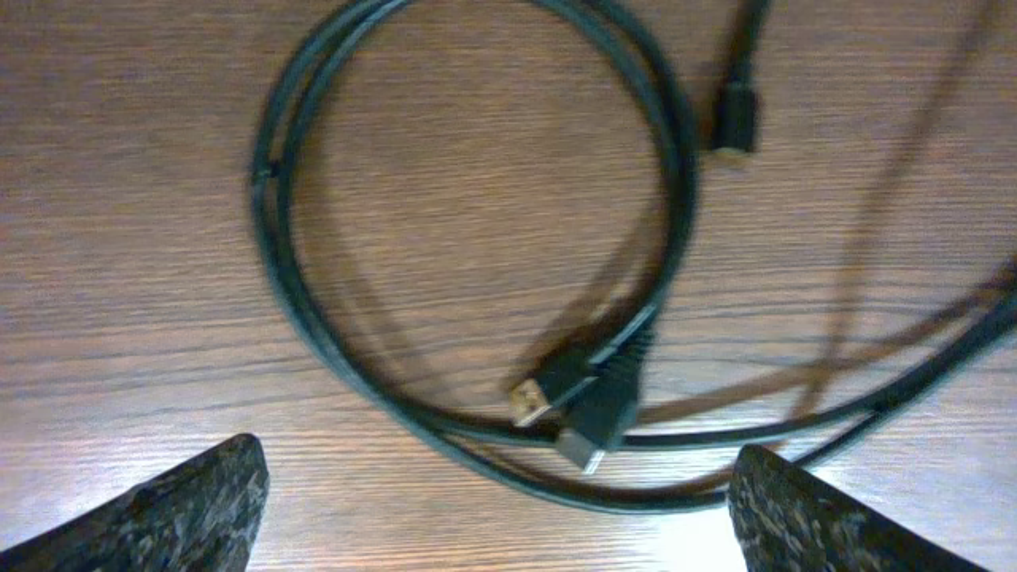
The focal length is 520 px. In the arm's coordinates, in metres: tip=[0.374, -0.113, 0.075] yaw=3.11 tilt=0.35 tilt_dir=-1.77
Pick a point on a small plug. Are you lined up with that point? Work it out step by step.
Small plug: pixel (563, 375)
Going straight down, the gripper lands at: (492, 357)
Offset right in the picture ≈ 0.023 m
Offset up in the picture ≈ -0.004 m
Picture right, in the arm's axes = (cos(yaw), sin(yaw)) = (cos(3.11), sin(3.11)) = (-1.000, 0.032)
Picture up, in the arm's axes = (-sin(yaw), cos(yaw)) = (-0.032, -1.000)
Move = offset right × picture right + offset up × picture up = 0.023 × (-1.000, 0.032) + (-0.004) × (-0.032, -1.000) = (-0.023, 0.005) m
Target = tip + move = (0.374, -0.113) + (-0.023, 0.005) = (0.351, -0.108) m
Length of the move = √((-0.023)² + 0.005²) = 0.024 m
Lined up (within 0.02 m)? 0.024 ≥ 0.02, so no
